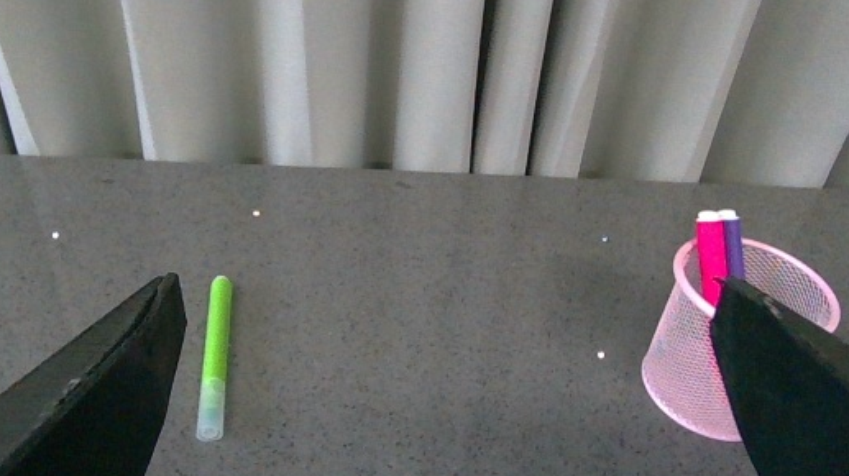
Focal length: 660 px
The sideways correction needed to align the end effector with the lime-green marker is 12.2cm left.
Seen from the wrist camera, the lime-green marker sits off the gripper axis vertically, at 25.4cm down.
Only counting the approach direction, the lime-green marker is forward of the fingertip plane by 25.3cm.
